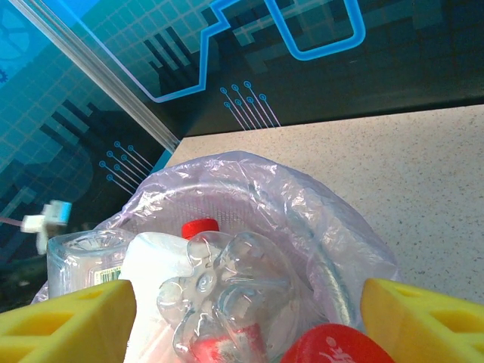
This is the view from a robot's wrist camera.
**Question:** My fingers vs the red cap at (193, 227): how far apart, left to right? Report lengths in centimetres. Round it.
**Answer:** left by 4cm

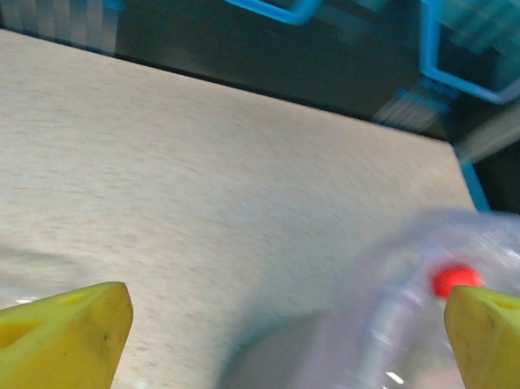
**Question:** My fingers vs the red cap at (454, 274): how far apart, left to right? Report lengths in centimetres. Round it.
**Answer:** right by 11cm

